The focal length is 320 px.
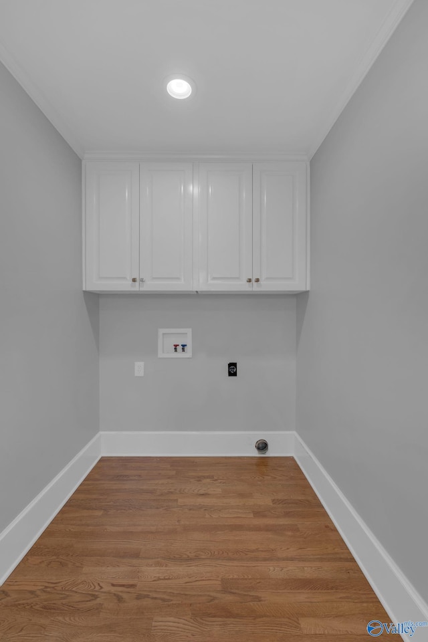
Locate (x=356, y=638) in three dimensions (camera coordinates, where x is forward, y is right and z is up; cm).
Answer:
(112, 50, -111)

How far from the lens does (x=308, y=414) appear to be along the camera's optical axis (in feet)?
7.36

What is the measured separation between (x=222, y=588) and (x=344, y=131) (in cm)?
223

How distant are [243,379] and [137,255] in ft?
4.10

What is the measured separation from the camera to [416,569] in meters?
1.08

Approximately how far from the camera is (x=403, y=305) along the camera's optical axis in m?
1.17

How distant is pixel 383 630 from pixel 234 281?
184cm

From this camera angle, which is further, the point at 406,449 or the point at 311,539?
the point at 311,539

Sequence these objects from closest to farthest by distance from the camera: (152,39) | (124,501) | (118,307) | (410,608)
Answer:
(410,608)
(152,39)
(124,501)
(118,307)

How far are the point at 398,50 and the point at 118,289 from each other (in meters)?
1.89

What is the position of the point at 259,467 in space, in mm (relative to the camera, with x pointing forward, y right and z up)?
(2338, 335, -1068)

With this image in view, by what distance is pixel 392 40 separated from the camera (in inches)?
49.0

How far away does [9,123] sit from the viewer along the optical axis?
1.44 m

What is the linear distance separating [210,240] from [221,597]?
1.93 metres

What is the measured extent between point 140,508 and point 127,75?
2270 mm

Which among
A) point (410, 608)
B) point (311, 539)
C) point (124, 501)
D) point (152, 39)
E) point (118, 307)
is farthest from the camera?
point (118, 307)

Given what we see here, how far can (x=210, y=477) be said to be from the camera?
218 centimetres

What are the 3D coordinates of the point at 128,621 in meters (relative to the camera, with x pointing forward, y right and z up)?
(1.18, -0.31, -1.11)

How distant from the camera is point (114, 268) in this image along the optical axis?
2.23 meters

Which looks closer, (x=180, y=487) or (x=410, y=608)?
(x=410, y=608)

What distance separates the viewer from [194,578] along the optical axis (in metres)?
1.37

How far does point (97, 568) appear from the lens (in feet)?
4.64

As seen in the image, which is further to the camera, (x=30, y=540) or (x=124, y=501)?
(x=124, y=501)
